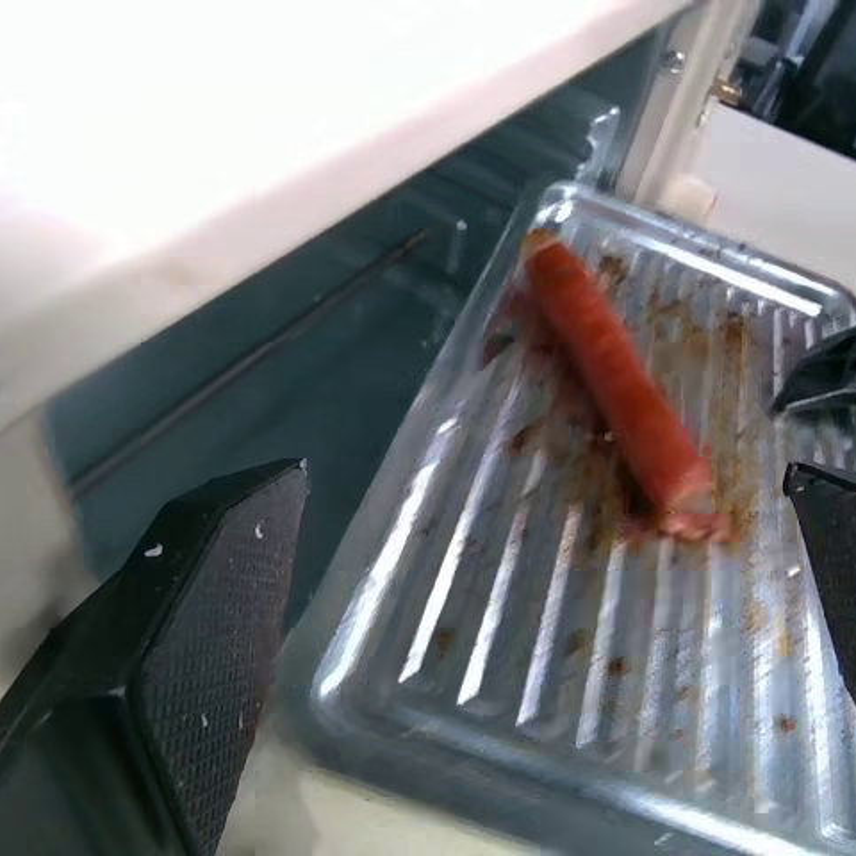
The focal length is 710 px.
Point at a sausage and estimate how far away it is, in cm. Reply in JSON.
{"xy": [667, 464], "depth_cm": 18.6}
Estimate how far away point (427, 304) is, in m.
0.32
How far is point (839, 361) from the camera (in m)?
0.24
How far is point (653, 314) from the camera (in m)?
0.26
